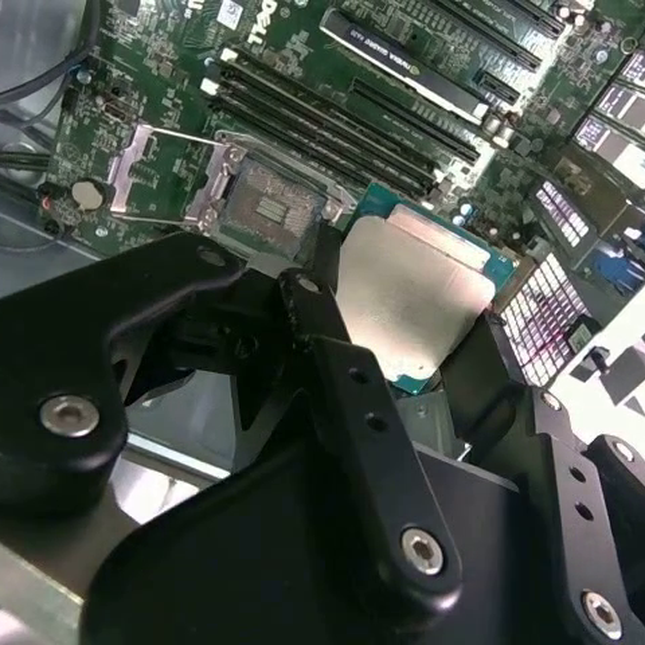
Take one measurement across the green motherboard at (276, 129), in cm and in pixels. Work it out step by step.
Real span ~ 32.5 cm
Edges: (59, 129), (573, 129)
Apparent span = 573 - 59 = 514 px
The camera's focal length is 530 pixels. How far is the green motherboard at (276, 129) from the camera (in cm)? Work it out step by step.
Depth = focal length * real span / apparent span = 530 * 32.5 / 514 = 33.5 cm
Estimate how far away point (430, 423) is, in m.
0.349
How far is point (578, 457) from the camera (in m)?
0.098
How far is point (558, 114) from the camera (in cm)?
32.2
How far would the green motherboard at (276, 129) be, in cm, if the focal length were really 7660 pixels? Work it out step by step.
Depth = focal length * real span / apparent span = 7660 * 32.5 / 514 = 484.3 cm
